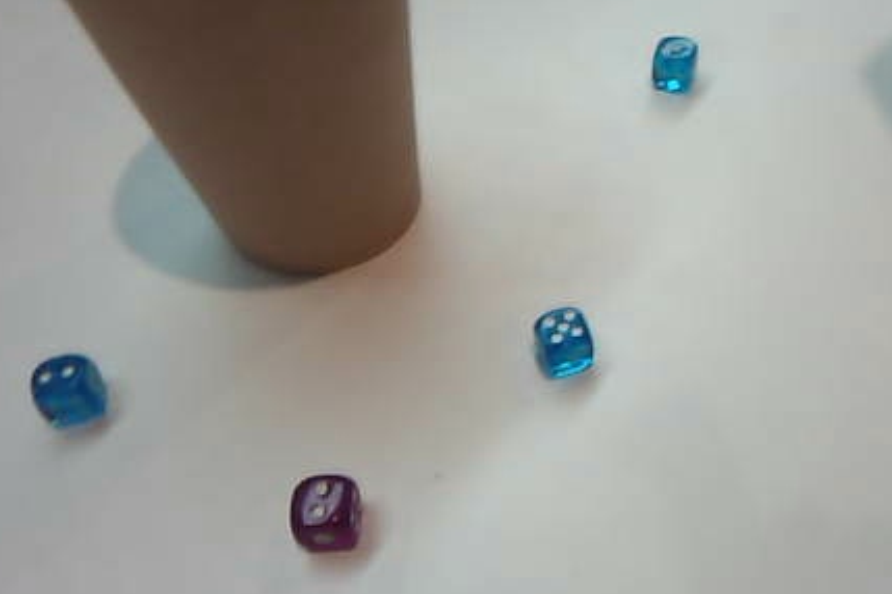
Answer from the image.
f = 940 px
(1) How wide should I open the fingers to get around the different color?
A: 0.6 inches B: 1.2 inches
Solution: A
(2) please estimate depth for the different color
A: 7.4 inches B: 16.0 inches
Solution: A
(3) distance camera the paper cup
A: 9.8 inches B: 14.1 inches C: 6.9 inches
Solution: C
